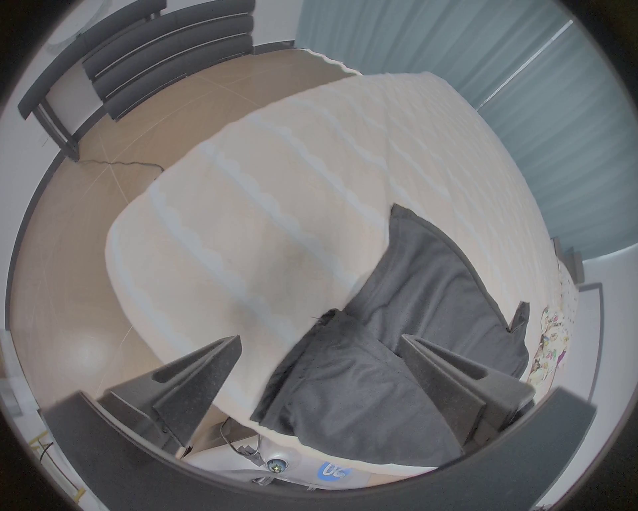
Question: Which is at a greater distance from the camera, the spot at pixel (238, 315) or the spot at pixel (363, 253)?
Answer: spot at pixel (363, 253)

Question: Between the spot at pixel (199, 253) and the spot at pixel (363, 253), what's the distance in millimetres? Roughly is fine. Number only.
Answer: 158

Question: How far is the spot at pixel (287, 351) away from the spot at pixel (201, 236) in millimetres? Roughly is fine. Number only.
Answer: 129

Question: What is the distance between the spot at pixel (179, 257) and the spot at pixel (316, 393), measured point to point in millimetres? Roughly is fine. Number only.
Answer: 178

